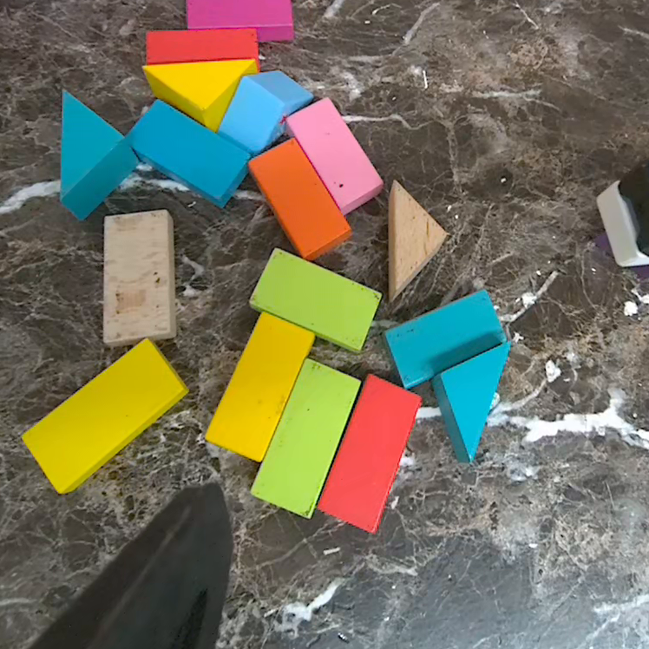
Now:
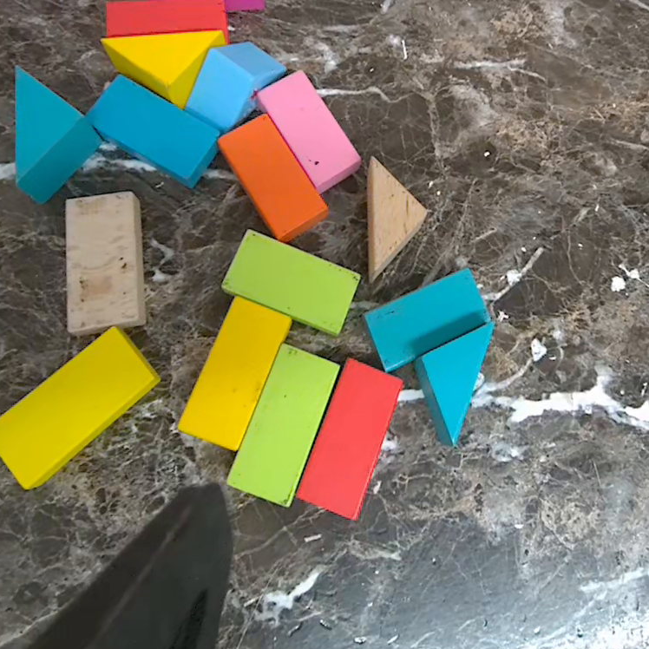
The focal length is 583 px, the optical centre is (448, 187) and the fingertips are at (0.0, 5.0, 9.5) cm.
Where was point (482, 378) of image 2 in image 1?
[498, 397]
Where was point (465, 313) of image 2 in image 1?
[482, 333]
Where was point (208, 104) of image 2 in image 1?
[240, 128]
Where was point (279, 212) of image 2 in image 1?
[305, 232]
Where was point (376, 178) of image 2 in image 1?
[397, 201]
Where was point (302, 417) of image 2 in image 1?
[324, 431]
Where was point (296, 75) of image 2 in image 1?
[322, 102]
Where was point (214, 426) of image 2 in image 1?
[239, 437]
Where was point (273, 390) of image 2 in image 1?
[297, 404]
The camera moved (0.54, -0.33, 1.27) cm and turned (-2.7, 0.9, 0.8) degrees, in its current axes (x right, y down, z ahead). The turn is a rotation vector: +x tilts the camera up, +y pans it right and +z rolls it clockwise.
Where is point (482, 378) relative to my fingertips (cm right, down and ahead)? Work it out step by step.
Match in image 1: (498, 397)
Lens distortion: small, but non-square pixels can throw off triangulation
Estimated depth ≈ 30.6 cm
Right of the camera ≈ 1.8 cm
Down from the camera ≈ 9.4 cm
Offset = (right, down, depth) − fingertips = (1.8, 9.4, 30.6) − (0.0, 5.0, 9.5) = (1.8, 4.4, 21.1) cm
Is that point where the fingertips would close? no
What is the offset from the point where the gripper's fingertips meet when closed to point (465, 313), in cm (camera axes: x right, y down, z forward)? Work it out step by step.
Match in image 1: (482, 333)
Lens distortion: small
Without the rotation = (482, 333) rotated by (2.7, -0.9, -0.8) degrees = (474, 304)
Parallax in x = 474 − 465 = 9 px, too small to triangulate
Estimated depth ≈ 30.0 cm
Right of the camera ≈ 0.9 cm
Down from the camera ≈ 6.1 cm
Offset = (right, down, depth) − fingertips = (0.9, 6.1, 30.0) − (0.0, 5.0, 9.5) = (0.9, 1.1, 20.5) cm
Is that point where the fingertips would close? no
